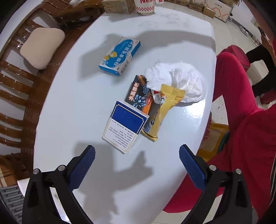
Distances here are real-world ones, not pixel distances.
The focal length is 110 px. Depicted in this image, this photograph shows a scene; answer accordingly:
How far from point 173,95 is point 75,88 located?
248 millimetres

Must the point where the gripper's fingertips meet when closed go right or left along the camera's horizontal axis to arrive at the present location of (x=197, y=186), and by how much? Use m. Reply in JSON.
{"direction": "right", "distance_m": 0.049}

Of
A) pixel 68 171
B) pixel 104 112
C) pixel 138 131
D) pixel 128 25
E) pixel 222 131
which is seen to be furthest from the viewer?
pixel 222 131

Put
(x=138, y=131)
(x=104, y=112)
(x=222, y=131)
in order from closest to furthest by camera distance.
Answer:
(x=138, y=131) < (x=104, y=112) < (x=222, y=131)

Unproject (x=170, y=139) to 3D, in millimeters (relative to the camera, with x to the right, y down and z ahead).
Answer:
(68, 48, 202)

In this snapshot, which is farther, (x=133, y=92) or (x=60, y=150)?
(x=60, y=150)

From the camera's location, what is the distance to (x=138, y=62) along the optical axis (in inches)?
9.13

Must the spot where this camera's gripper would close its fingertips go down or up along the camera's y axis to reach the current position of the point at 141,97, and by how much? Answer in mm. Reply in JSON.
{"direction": "up", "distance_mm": 69}

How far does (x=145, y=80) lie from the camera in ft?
0.631

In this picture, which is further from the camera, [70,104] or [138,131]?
[70,104]

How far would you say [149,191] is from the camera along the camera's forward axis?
192mm

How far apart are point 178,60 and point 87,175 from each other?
1.199 feet

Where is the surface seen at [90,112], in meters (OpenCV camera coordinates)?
(-0.109, -0.007, 0.231)

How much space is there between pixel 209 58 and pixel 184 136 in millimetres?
231

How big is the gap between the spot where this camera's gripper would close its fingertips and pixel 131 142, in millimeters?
56

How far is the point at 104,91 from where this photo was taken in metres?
0.233

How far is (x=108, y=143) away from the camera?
0.216 m

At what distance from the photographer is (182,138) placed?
0.656 feet

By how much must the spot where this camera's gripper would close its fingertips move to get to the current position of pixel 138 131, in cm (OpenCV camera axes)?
(0.1, -0.9, 4.5)

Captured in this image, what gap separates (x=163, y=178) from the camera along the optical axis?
193 mm

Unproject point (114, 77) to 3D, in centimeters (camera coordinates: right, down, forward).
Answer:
(-5.5, -9.1, 23.5)

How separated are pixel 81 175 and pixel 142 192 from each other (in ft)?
0.599

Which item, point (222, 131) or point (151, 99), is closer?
point (151, 99)

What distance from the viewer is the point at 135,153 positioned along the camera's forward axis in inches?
8.15

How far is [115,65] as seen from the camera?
0.217 m

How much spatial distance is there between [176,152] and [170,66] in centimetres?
16.8

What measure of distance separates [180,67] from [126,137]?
161 mm
